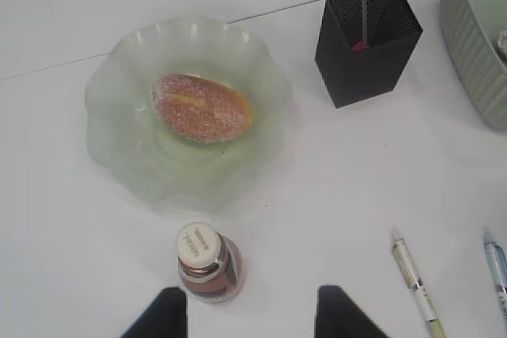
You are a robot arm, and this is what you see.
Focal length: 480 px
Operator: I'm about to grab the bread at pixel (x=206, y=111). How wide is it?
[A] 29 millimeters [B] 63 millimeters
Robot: B
